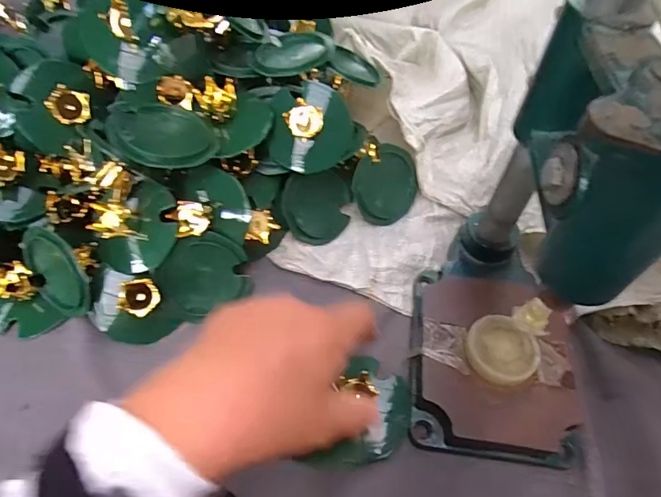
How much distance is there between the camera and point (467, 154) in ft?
1.482

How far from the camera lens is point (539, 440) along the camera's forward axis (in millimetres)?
299

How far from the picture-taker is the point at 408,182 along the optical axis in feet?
1.443

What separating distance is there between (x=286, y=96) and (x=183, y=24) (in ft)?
0.310

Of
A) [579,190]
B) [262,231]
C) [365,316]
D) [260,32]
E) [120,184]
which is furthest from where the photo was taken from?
[260,32]

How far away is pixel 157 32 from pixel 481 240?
0.335 metres

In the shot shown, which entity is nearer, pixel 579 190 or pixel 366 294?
pixel 579 190

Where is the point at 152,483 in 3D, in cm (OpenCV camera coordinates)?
(-6.6, 8.8, 16.5)

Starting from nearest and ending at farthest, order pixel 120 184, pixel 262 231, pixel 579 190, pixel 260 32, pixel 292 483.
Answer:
pixel 579 190, pixel 292 483, pixel 120 184, pixel 262 231, pixel 260 32

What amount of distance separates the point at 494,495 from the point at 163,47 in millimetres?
436

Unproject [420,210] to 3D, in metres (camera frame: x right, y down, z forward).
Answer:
(0.090, -0.038, 0.440)

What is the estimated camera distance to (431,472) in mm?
310

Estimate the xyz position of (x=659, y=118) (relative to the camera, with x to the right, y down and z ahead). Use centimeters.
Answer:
(12.1, -4.8, 16.2)

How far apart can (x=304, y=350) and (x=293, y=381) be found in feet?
0.054

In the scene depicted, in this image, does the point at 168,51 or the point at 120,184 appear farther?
the point at 168,51

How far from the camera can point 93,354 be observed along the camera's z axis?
1.172 feet

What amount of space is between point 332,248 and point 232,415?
0.803ft

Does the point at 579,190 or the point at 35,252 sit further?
the point at 35,252

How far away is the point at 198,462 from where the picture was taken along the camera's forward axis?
6.75 inches

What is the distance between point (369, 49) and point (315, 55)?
9.3 cm

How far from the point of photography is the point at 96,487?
0.159 m

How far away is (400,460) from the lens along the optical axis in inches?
12.29

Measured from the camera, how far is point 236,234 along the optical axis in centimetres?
36.3
